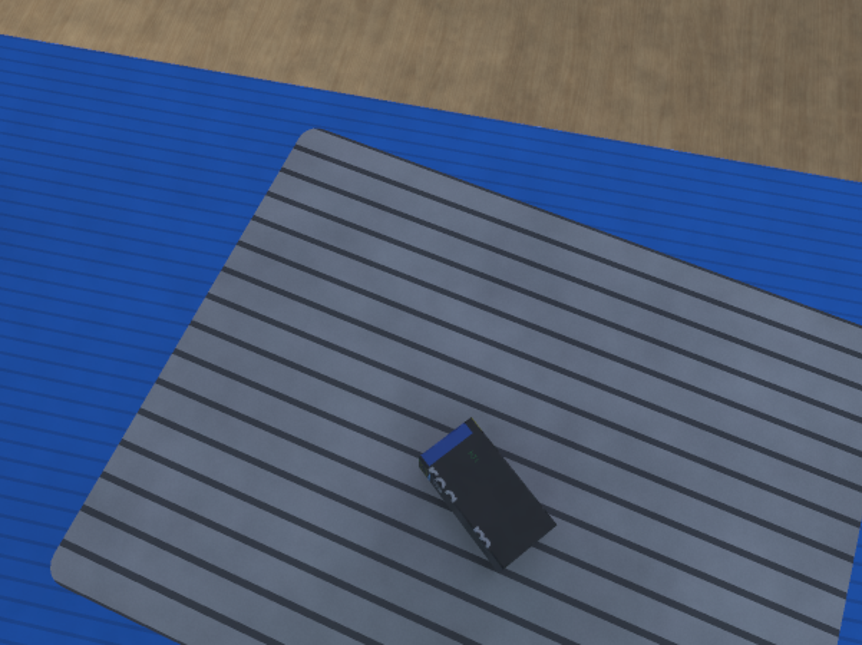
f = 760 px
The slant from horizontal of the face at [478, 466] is 0°.
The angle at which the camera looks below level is 69°.
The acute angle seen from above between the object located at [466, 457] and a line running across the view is 53°.
